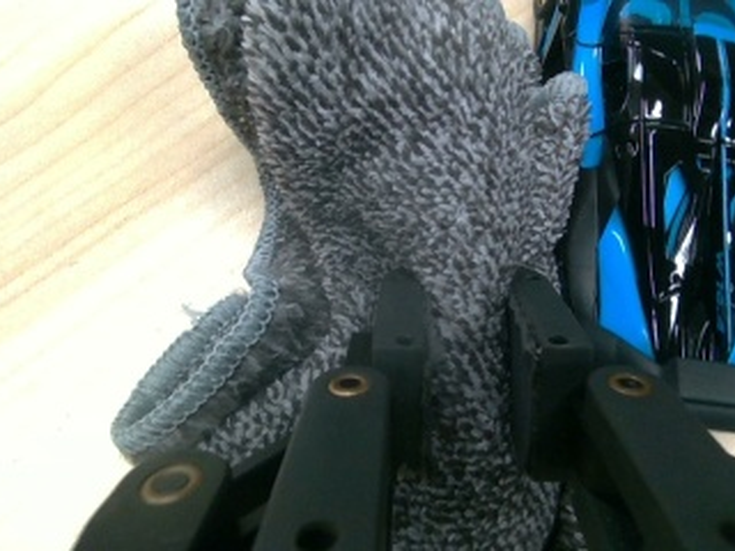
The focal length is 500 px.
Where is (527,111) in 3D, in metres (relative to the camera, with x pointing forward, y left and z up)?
(0.087, -0.029, 0.030)

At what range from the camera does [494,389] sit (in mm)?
80

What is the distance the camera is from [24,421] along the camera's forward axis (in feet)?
0.382

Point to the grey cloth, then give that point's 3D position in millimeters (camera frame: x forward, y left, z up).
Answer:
(409, 148), at (79, -7, 20)

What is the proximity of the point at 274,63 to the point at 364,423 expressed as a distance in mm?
55

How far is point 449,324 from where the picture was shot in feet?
0.259

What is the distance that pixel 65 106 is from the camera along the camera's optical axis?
133mm

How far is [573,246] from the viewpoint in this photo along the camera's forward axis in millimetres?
105

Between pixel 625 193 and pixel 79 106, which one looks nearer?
pixel 625 193

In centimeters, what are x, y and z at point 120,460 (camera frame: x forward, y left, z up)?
(11.6, 5.5, -4.1)

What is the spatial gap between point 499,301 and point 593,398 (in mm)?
23

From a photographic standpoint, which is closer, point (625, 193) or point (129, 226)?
point (625, 193)

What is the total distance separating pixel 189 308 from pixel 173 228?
0.021m

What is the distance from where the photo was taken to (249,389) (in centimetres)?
8.6

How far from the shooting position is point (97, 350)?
0.396 ft

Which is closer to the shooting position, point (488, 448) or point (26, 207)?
point (488, 448)

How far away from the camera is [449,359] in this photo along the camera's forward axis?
0.079 m

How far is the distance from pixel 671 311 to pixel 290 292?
0.265 feet
